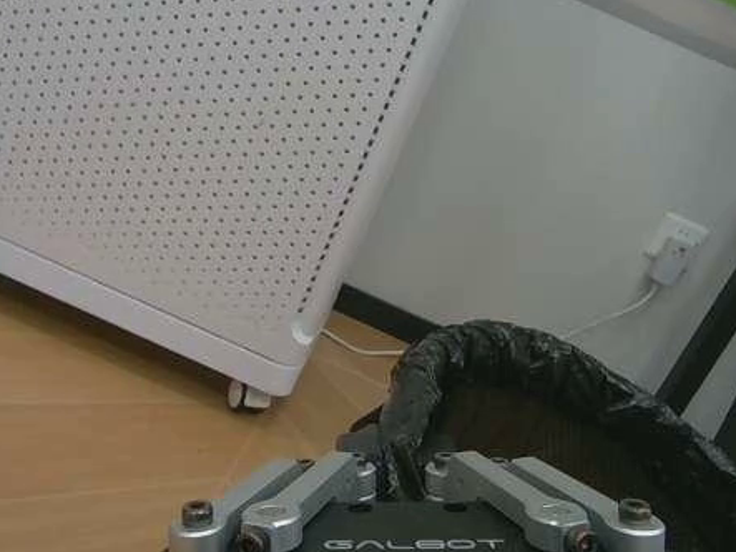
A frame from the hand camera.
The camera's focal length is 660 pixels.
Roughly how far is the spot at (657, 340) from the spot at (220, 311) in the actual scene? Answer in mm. 869
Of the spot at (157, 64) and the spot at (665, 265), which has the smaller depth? spot at (157, 64)
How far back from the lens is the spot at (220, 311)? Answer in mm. 770
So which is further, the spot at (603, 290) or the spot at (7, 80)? spot at (603, 290)
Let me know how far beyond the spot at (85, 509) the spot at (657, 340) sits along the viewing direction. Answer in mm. 659
